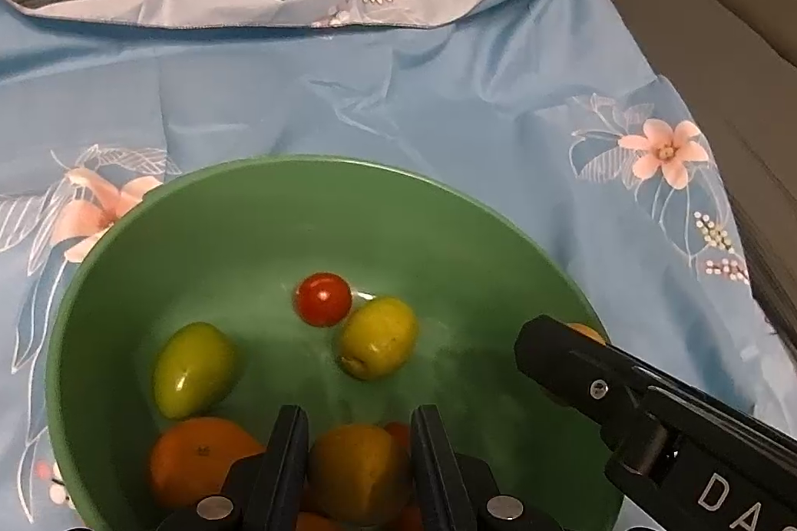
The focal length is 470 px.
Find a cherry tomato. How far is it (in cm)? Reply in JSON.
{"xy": [323, 298], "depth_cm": 23.5}
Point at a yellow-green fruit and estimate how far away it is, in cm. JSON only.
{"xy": [378, 338], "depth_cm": 21.3}
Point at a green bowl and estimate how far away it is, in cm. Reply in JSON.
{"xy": [228, 200], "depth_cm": 20.0}
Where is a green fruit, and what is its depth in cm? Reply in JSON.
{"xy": [193, 371], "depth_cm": 18.2}
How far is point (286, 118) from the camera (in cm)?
34.0
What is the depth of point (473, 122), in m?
0.475
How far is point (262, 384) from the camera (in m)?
0.215
